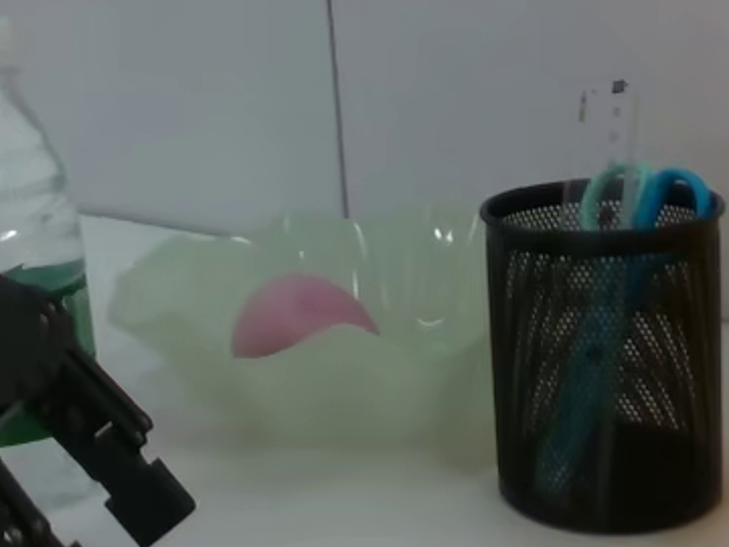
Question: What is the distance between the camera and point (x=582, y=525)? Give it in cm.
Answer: 40.6 centimetres.

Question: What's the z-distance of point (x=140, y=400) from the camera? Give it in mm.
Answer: 556 millimetres, roughly.

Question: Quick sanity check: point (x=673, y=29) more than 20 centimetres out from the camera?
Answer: Yep

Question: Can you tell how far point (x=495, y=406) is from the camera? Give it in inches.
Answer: I'd say 17.3 inches.

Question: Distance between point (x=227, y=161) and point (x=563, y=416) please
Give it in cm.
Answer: roughly 46.8 centimetres

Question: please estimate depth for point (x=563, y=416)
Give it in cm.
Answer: Close to 40.5 centimetres.

